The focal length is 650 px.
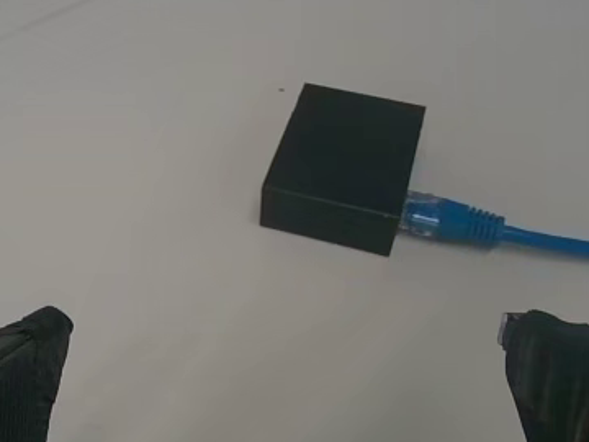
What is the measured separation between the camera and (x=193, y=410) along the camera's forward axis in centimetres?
17.7

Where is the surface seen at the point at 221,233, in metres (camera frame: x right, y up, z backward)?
(-0.026, -0.004, -0.225)

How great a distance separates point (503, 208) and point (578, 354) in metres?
0.16

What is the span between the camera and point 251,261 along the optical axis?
21.8 cm

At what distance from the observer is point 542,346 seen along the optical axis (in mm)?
90

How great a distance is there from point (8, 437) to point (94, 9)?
28.4 cm

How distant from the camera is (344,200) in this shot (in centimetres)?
21.2

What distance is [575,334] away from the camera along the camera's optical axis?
0.09 meters

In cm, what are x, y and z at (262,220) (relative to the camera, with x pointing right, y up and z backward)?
(-1.1, 0.0, -22.5)

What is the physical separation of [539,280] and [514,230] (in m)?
0.02

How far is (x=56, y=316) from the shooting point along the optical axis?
3.83 inches

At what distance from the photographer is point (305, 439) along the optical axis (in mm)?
171

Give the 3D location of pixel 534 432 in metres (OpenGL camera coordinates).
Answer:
(0.033, -0.030, -0.091)

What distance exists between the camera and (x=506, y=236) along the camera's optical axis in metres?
0.22

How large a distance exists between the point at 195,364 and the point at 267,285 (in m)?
0.04

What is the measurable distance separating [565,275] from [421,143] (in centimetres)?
7.2

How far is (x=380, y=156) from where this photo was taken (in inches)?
8.90
